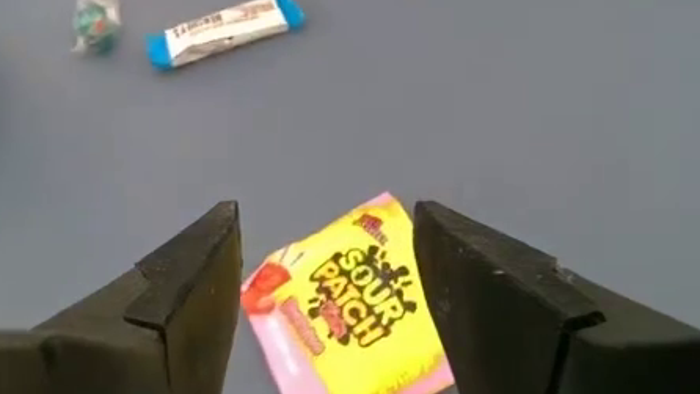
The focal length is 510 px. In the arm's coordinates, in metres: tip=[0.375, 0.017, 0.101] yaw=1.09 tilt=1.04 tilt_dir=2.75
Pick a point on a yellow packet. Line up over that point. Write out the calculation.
Yellow packet: pixel (349, 314)
Going straight down, the gripper lands at: (352, 366)
Offset right in the picture ≈ 0.001 m
Offset up in the picture ≈ 0.018 m
Picture right, in the arm's axes = (cos(yaw), sin(yaw)) = (cos(1.09), sin(1.09)) = (0.462, 0.887)
Picture up, in the arm's axes = (-sin(yaw), cos(yaw)) = (-0.887, 0.462)
Move = offset right × picture right + offset up × picture up = 0.001 × (0.462, 0.887) + 0.018 × (-0.887, 0.462) = (-0.016, 0.009) m
Goal = tip + move = (0.375, 0.017) + (-0.016, 0.009) = (0.359, 0.026) m
Length of the move = √((-0.016)² + 0.009²) = 0.018 m
Lined up to begin with (within 0.02 m)? 0.018 < 0.02, so yes
